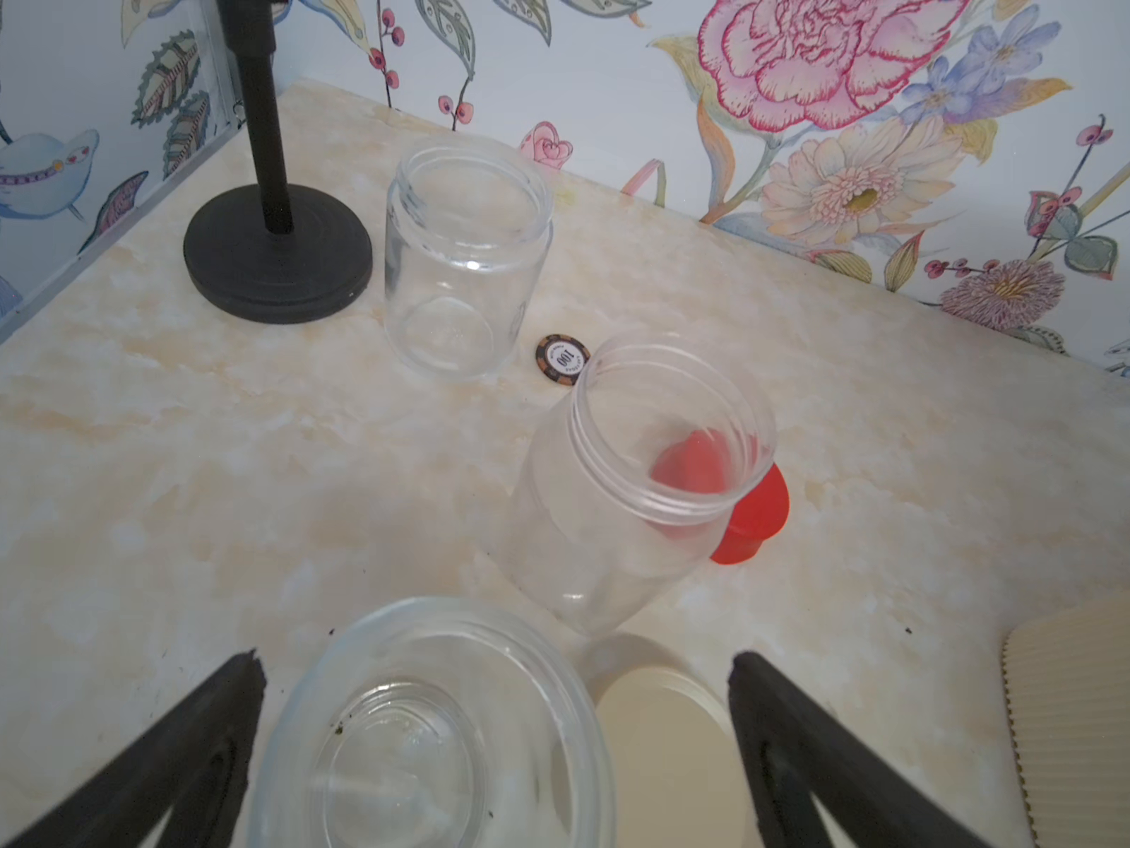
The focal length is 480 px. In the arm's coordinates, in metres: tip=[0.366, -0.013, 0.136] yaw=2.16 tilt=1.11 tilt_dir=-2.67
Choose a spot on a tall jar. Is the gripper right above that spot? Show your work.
Tall jar: pixel (626, 498)
Where the gripper would land: (429, 734)
Offset right in the image ≈ 0.041 m
Offset up in the image ≈ 0.046 m
Image right, in the arm's axes = (cos(yaw), sin(yaw)) = (cos(2.16), sin(2.16)) = (-0.556, 0.831)
Image up, in the arm's axes = (-sin(yaw), cos(yaw)) = (-0.831, -0.556)
Move = offset right × image right + offset up × image up = 0.041 × (-0.556, 0.831) + 0.046 × (-0.831, -0.556) = (-0.061, 0.008) m
Target = tip + move = (0.366, -0.013) + (-0.061, 0.008) = (0.305, -0.005) m
Distance to move = √((-0.061)² + 0.008²) = 0.062 m
Lined up (within 0.02 m)? 0.062 ≥ 0.02, so no
